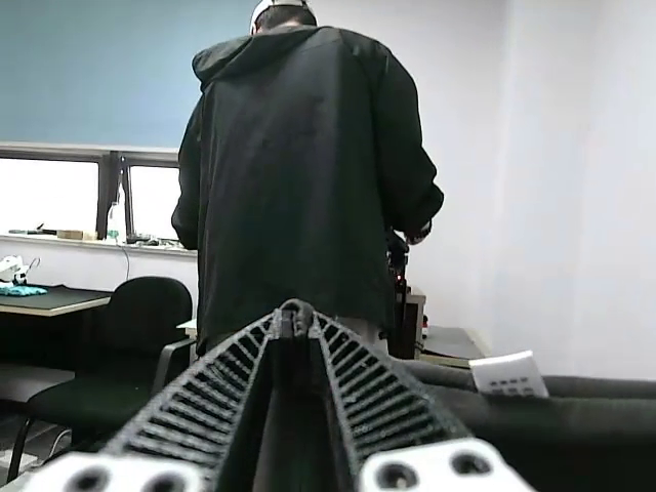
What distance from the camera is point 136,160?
99.68 inches

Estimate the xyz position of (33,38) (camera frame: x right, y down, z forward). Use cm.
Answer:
(-153.5, -109.9, 254.2)

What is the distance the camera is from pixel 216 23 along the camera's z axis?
2375 millimetres

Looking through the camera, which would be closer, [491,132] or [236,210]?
[236,210]

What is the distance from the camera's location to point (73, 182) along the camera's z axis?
102.10 inches

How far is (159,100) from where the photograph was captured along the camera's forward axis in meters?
2.433

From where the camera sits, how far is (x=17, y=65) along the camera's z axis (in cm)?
256.1

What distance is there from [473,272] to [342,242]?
5.101 feet

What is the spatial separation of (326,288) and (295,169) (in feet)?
0.589

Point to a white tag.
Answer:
[507,374]

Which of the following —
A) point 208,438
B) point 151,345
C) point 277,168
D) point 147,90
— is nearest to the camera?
point 208,438

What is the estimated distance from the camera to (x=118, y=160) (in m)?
2.539

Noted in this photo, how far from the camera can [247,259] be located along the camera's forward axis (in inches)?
27.26

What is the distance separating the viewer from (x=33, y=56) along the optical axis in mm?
2544

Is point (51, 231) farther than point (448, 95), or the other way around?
point (51, 231)

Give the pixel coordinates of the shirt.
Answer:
(554, 411)

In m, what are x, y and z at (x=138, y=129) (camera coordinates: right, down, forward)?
(-0.924, -0.579, 2.459)

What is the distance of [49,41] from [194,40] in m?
0.830

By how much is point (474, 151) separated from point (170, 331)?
152.5 centimetres
